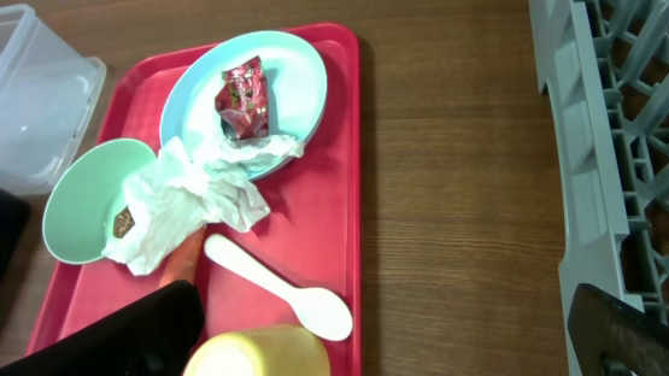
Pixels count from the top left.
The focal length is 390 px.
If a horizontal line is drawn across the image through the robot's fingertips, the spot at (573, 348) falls below it.
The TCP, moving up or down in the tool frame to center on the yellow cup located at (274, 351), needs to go 0.13 meters down.
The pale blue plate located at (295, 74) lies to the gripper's left.
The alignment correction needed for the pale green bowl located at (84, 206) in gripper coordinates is 0.29 meters left and 0.13 meters down.
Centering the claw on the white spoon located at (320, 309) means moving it 0.05 meters left and 0.16 meters down.
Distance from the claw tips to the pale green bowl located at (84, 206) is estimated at 0.40 meters.
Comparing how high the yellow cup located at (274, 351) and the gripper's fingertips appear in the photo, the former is lower.
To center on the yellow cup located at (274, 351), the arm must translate left.
